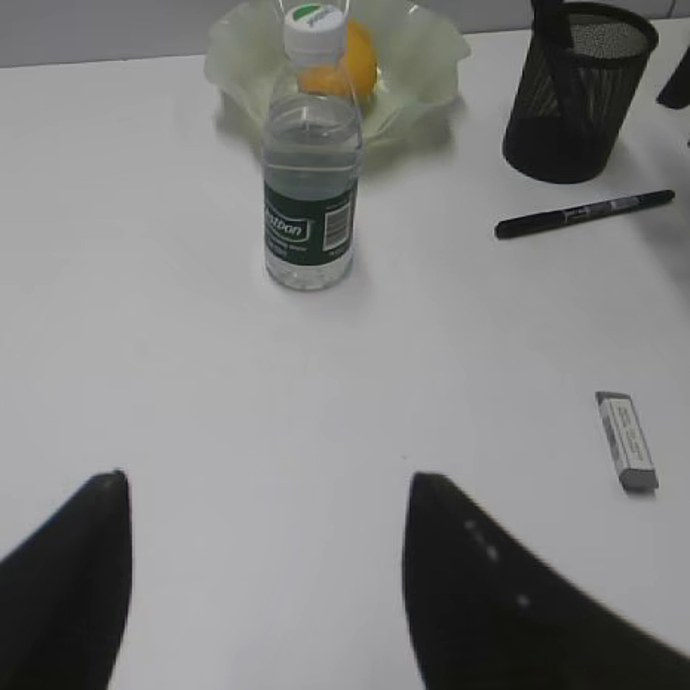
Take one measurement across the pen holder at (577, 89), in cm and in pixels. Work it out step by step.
Physical span: about 7.4 cm
Edges: (523, 70), (624, 112)
Span in pixels = sqrt((624 - 523)^2 + (112 - 70)^2) = 109 px
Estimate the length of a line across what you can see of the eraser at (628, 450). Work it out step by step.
Physical span: about 5.8 cm
Edges: (610, 391), (642, 492)
Span in pixels = sqrt((642 - 610)^2 + (492 - 391)^2) = 106 px
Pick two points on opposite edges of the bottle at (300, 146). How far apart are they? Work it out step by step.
Physical span: about 5.5 cm
Edges: (263, 146), (361, 146)
Span in pixels = 361 - 263 = 98 px
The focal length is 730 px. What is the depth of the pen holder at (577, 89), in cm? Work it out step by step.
Distance from the camera = focal length * physical span / span in pixels = 730 * 7.4 / 109 = 49.6 cm
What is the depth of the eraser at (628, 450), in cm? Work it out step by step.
Distance from the camera = focal length * physical span / span in pixels = 730 * 5.8 / 106 = 39.9 cm
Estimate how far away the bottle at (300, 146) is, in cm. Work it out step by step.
Distance from the camera = focal length * physical span / span in pixels = 730 * 5.5 / 98 = 41.0 cm
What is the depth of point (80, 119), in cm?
61.4
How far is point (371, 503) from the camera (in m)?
0.377
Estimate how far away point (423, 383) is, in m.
0.426
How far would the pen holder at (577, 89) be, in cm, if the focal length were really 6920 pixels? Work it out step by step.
Distance from the camera = focal length * physical span / span in pixels = 6920 * 7.4 / 109 = 469.8 cm
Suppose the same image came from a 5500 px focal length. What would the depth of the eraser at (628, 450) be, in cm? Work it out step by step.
Distance from the camera = focal length * physical span / span in pixels = 5500 * 5.8 / 106 = 300.9 cm
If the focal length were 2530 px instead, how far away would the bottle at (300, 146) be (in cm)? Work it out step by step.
Distance from the camera = focal length * physical span / span in pixels = 2530 * 5.5 / 98 = 142.0 cm
